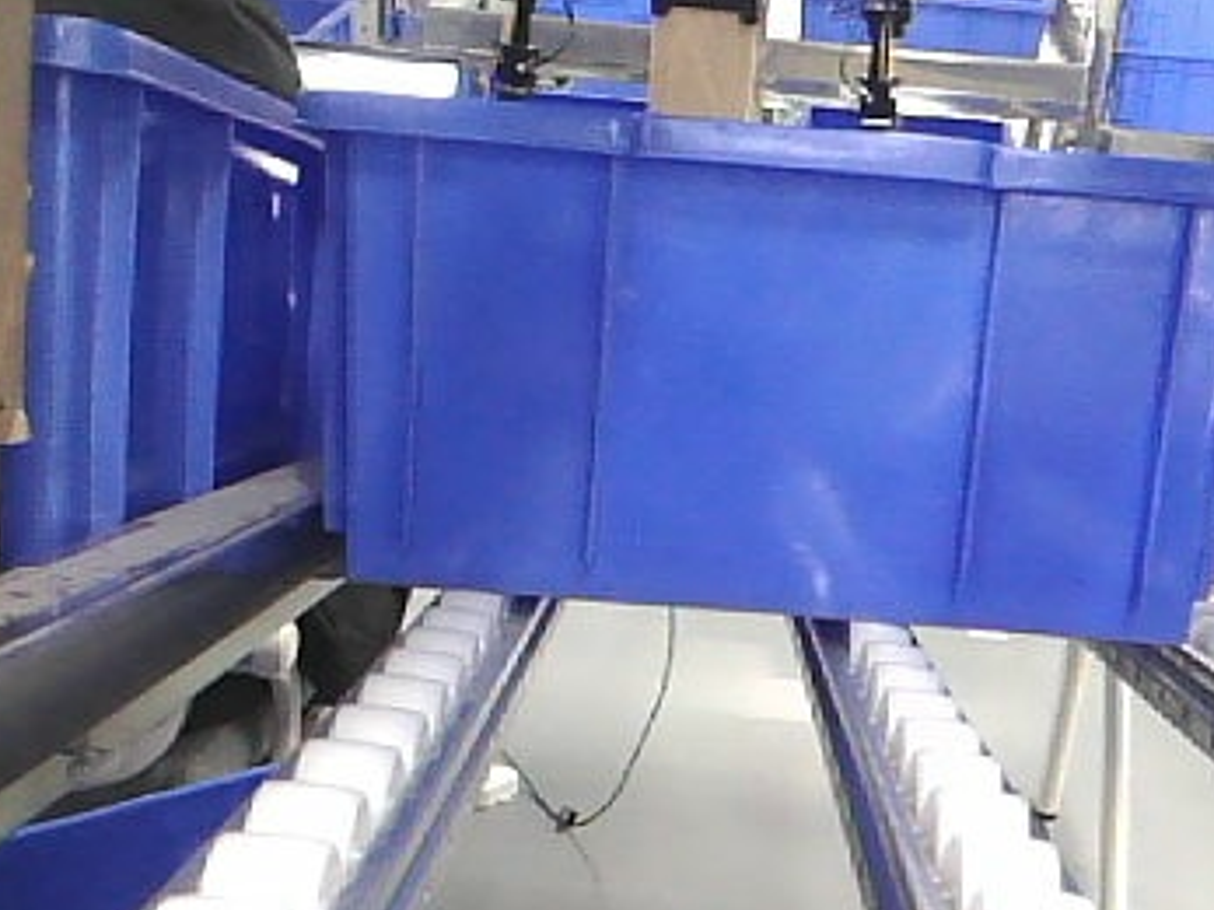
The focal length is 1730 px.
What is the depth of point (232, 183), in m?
0.61
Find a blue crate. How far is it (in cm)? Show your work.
Location: (764, 344)
Edge pixels: (758, 609), (805, 132)
Size in the image = sqrt((805 - 758)^2 + (609 - 132)^2) = 479 px
Actual size: about 16.5 cm
Distance = focal length * actual size / size in the image = 1730 * 16.5 / 479 = 59.6 cm
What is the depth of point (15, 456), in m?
0.53
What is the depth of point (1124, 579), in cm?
64.2
